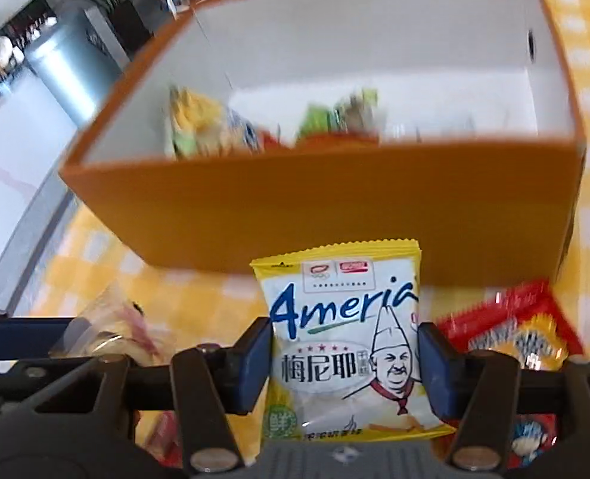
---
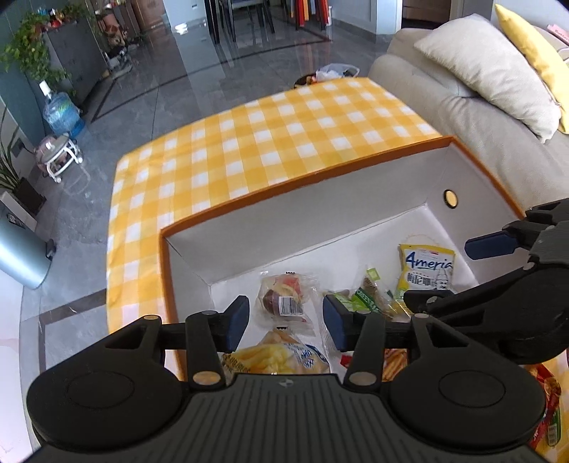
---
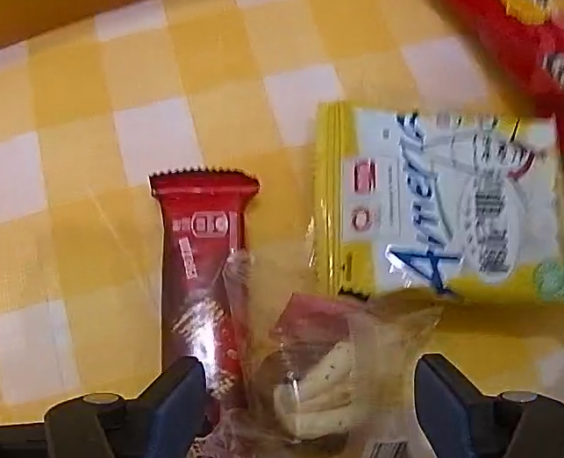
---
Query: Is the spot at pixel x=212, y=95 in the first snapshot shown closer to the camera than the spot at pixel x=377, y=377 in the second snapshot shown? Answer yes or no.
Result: no
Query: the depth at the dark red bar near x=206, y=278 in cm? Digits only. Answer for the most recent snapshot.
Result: 19.8
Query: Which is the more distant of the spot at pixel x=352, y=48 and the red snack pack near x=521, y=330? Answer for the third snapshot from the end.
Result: spot at pixel x=352, y=48
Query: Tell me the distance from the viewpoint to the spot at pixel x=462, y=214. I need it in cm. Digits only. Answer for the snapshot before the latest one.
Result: 25.1
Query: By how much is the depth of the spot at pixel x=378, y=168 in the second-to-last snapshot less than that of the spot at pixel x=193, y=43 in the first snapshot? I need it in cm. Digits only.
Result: 15.4
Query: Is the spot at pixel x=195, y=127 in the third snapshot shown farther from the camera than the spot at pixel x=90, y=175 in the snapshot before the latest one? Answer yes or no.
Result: no
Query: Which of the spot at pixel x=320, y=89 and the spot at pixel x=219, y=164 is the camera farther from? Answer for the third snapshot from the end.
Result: spot at pixel x=320, y=89
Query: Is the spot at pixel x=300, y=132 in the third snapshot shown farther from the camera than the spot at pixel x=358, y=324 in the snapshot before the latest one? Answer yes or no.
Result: yes
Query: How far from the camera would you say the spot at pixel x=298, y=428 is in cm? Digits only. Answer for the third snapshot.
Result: 15.3
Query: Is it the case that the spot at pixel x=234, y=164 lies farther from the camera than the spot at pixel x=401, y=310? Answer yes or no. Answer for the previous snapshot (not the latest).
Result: yes
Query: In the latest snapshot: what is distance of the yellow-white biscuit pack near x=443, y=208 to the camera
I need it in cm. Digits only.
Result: 19.3
